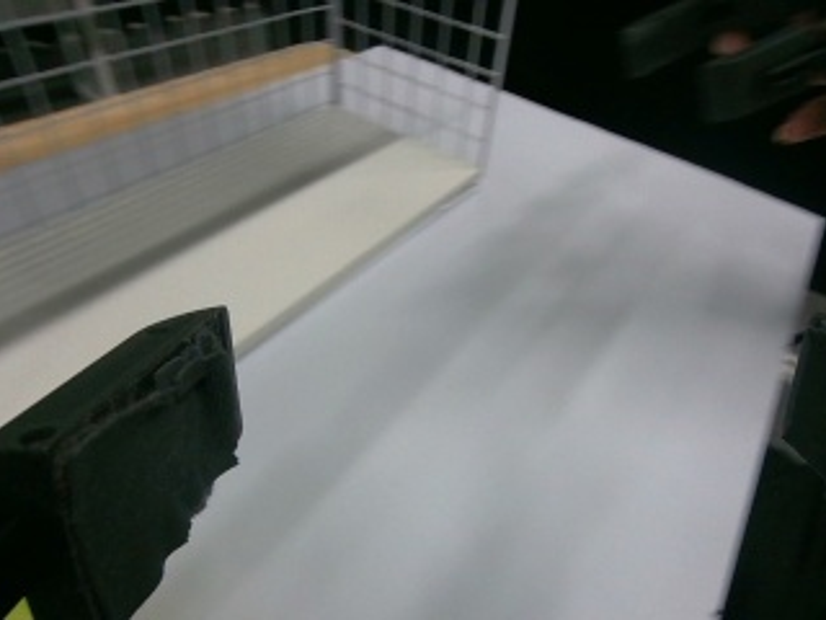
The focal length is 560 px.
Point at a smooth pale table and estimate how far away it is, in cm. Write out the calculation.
Location: (533, 427)
Edge pixels: (277, 338), (741, 519)
Span in pixels = √((741 − 277)² + (519 − 338)²) = 498 px
True span ≈ 25.4 cm
Depth = focal length × true span / span in pixels = 560 × 25.4 / 498 = 28.6 cm
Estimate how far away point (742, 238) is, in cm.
45.4
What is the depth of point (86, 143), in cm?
40.6
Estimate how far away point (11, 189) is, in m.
0.355
